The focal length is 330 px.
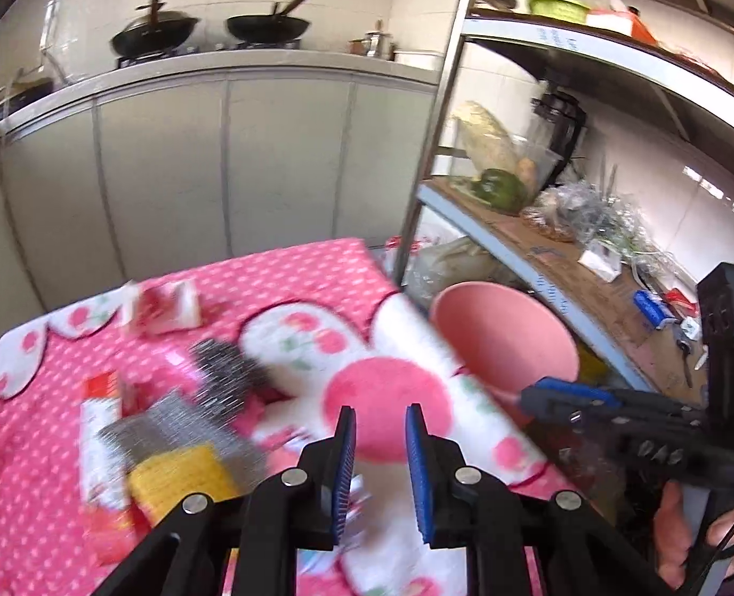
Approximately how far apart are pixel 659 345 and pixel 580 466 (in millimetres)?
304

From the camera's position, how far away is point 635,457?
0.299ft

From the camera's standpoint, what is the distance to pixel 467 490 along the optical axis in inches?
2.65

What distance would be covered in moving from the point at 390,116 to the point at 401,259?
1.923ft

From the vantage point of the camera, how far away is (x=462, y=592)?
0.143 meters

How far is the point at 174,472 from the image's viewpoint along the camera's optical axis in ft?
0.482

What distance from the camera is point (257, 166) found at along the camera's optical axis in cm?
94.5

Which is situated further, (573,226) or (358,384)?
(573,226)

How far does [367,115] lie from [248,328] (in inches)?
37.41

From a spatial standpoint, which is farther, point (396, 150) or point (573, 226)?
point (396, 150)

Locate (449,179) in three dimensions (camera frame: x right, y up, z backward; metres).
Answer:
(0.170, 0.255, -0.651)

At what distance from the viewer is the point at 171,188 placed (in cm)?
83.9

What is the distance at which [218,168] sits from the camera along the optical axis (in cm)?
88.4

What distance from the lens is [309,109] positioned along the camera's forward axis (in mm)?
901

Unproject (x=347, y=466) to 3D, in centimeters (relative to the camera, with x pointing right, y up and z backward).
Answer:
(-0.6, -5.0, -8.9)

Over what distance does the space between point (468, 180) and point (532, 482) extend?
0.564 m

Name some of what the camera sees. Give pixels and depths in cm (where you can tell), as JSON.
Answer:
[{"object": "sponge", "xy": [183, 478], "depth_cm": 14.7}, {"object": "bin", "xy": [508, 333], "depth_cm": 51.9}, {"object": "red-white wrapper", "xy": [96, 425]}, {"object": "metal shelf rack", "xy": [428, 157], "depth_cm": 65.8}]

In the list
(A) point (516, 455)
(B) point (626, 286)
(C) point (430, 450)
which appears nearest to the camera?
(C) point (430, 450)
